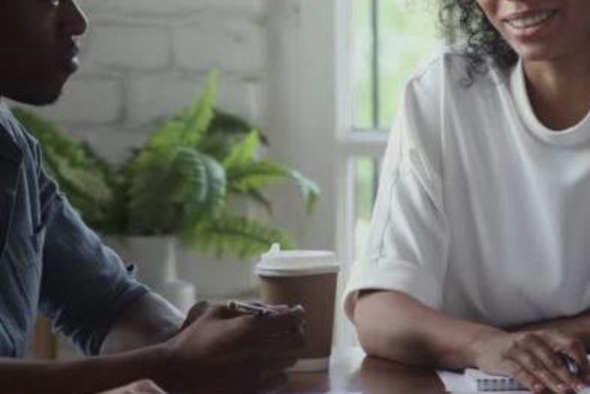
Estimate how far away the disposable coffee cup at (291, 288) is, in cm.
317.2
